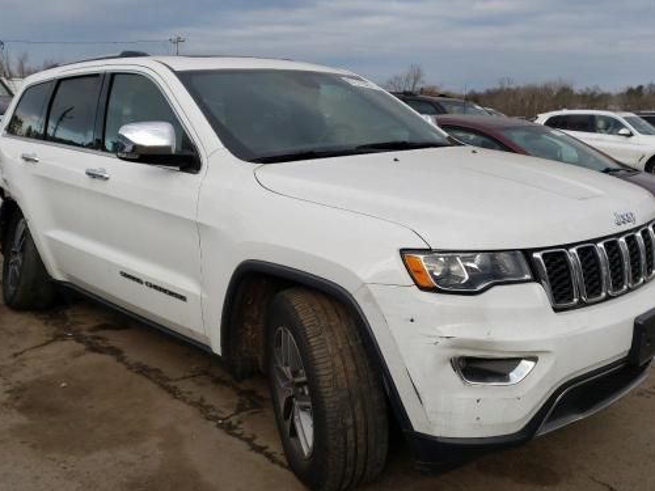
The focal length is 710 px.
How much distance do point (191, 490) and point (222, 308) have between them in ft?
2.51

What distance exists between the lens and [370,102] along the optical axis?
13.1ft

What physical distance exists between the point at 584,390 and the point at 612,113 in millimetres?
12579

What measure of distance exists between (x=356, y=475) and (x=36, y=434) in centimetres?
165

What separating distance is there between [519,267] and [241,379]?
1.57 m

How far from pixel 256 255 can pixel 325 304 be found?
388mm

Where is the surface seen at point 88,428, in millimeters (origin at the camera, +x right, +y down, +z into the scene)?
(-1160, 890, 3418)

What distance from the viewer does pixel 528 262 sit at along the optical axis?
2.38m

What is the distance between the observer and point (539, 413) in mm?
2355

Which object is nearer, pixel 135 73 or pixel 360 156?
pixel 360 156

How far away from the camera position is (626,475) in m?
3.01

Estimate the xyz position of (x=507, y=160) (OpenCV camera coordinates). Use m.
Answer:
(0.88, -0.42, 3.45)

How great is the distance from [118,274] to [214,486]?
1387 millimetres

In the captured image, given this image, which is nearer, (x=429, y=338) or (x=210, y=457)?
(x=429, y=338)

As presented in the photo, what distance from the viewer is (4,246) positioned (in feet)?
17.2

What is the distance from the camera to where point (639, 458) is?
124 inches

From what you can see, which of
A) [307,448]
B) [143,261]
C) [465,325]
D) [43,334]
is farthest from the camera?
[43,334]

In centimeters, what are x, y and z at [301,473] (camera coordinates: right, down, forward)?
(-10, 92, 284)

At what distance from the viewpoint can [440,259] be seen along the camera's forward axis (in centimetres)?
232

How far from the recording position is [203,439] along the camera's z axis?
10.9 ft

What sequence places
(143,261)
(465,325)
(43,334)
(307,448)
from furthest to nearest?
(43,334), (143,261), (307,448), (465,325)

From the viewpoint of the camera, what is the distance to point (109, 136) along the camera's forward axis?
3.93m
